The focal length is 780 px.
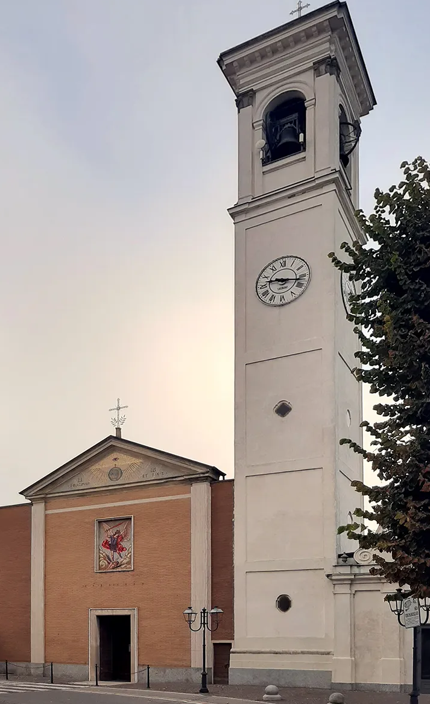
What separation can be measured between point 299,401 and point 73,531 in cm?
1028

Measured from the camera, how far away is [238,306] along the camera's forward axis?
26.7 metres

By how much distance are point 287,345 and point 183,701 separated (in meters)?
11.0

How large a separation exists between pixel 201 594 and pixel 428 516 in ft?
51.0

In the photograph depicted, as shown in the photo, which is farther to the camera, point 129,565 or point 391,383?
point 129,565

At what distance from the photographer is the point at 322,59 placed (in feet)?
88.0

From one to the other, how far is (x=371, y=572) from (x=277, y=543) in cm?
1175

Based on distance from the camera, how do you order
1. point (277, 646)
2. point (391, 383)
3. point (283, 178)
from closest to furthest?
point (391, 383)
point (277, 646)
point (283, 178)

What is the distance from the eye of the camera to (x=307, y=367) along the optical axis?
24638 millimetres

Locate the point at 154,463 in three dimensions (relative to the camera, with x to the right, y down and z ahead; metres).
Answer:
(-2.11, 3.91, 27.41)

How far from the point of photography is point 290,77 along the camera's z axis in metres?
27.6

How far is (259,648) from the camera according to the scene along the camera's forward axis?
23191mm

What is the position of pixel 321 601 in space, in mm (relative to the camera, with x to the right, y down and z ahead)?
(3060, 7196, 22522)

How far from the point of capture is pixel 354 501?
25.3m

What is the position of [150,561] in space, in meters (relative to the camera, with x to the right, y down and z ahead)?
(-2.20, 7.13, 26.66)

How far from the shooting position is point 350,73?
94.9 feet

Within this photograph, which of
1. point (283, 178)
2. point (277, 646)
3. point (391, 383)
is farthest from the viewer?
point (283, 178)

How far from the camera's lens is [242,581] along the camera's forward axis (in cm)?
2412

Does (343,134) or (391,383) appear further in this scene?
(343,134)

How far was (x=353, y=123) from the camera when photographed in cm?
2914

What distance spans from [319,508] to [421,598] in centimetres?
1168

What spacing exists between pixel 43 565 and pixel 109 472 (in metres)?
4.37
